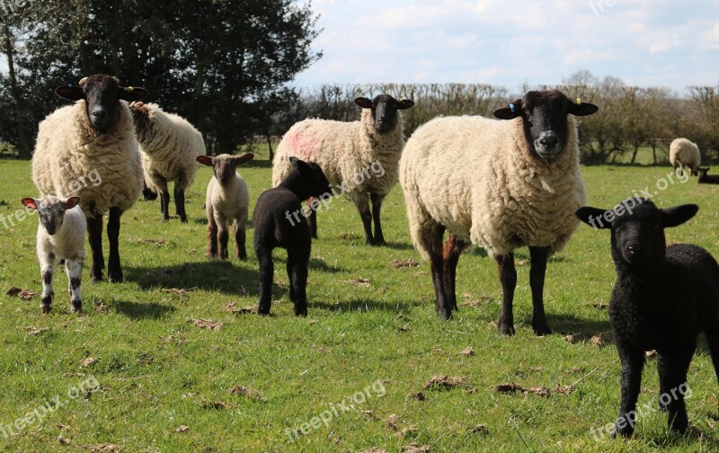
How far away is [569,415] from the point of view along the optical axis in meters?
4.90

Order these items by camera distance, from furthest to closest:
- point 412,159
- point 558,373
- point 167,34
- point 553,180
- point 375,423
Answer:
1. point 167,34
2. point 412,159
3. point 553,180
4. point 558,373
5. point 375,423

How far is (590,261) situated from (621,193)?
9.97 metres

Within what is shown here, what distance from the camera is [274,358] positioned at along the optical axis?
19.9 ft

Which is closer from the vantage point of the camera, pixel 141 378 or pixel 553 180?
pixel 141 378

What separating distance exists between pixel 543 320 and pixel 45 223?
202 inches

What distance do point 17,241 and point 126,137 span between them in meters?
3.33

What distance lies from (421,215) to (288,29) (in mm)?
26212

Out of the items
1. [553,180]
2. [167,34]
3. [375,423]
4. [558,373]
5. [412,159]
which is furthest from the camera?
[167,34]

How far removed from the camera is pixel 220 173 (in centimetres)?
973

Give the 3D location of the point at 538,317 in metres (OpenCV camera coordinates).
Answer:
(1.81, 0.92, 6.93)

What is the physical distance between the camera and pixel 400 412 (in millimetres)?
4969

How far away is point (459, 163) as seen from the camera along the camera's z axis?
25.0 ft

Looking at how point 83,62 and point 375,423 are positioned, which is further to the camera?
point 83,62

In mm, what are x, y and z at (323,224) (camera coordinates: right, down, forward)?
(-721, -46, 13922)

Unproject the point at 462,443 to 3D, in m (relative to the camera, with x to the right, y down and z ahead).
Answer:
(0.67, 1.42, 4.49)

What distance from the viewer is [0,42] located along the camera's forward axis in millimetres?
32375

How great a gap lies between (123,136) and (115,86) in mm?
649

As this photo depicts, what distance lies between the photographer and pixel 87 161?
8.76m

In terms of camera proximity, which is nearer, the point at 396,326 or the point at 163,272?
the point at 396,326

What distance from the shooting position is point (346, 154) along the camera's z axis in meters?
12.4

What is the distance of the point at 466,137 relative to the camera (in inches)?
313

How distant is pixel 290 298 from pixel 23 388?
3322 millimetres
